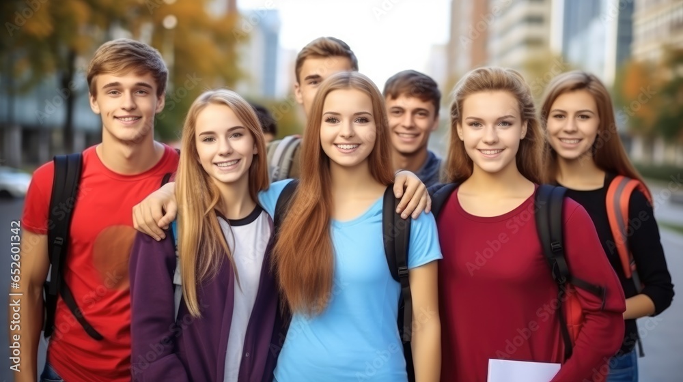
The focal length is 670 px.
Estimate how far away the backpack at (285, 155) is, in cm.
434.0
